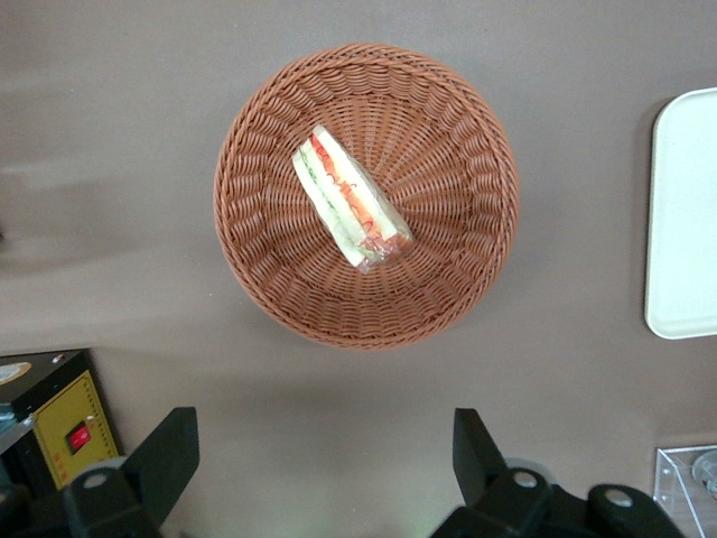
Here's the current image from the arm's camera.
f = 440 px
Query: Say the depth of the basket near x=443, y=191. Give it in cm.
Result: 44.5 centimeters.
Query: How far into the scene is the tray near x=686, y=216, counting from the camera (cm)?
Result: 46.0 centimeters.
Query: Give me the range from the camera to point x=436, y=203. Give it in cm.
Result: 44.9 centimeters.
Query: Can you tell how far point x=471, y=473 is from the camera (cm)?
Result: 12.3 centimeters.
